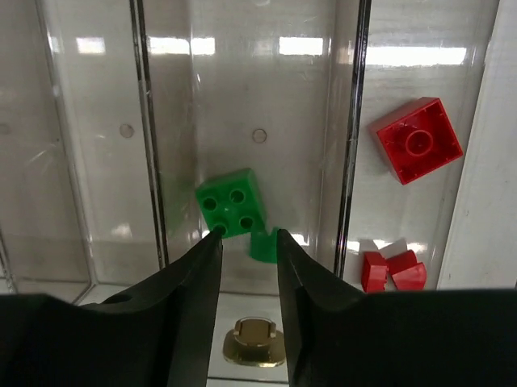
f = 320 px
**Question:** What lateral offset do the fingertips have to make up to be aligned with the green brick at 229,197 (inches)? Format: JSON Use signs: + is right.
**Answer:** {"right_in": -0.4}

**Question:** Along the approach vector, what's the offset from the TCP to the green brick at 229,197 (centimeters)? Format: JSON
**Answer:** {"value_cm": 2.8}

